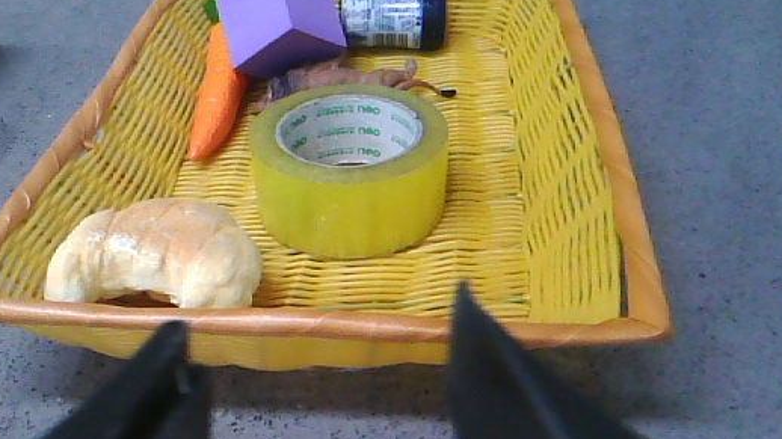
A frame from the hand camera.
Would pushing the tape to the right, as seen from the camera, move it toward the carrot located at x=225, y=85?
=> No.
If the tape were pushed directly away from the carrot, would it move to the right or left in the image?
=> Right.
